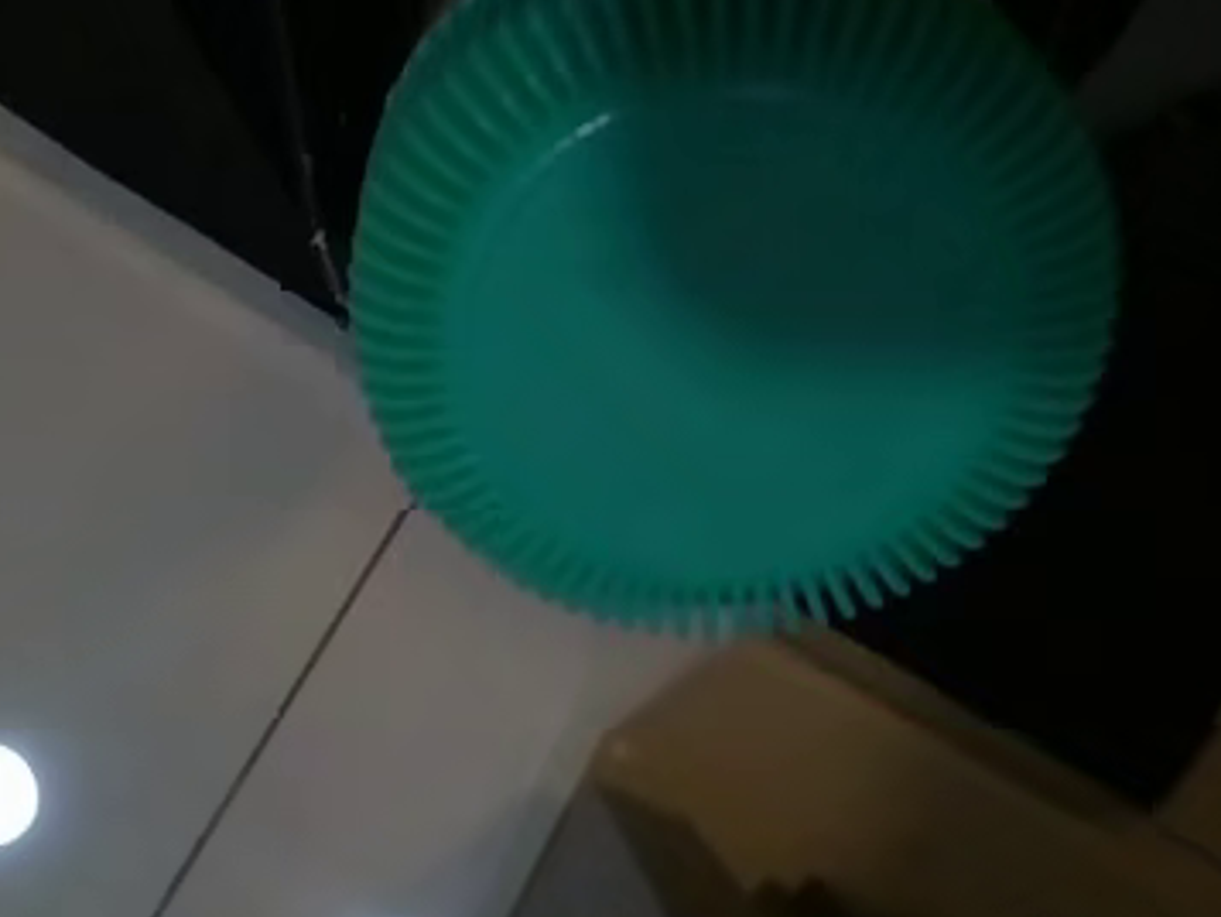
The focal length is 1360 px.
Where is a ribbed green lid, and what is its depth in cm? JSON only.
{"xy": [730, 302], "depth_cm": 6.2}
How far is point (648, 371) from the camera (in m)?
0.064
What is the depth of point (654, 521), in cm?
6.9
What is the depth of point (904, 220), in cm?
6.1
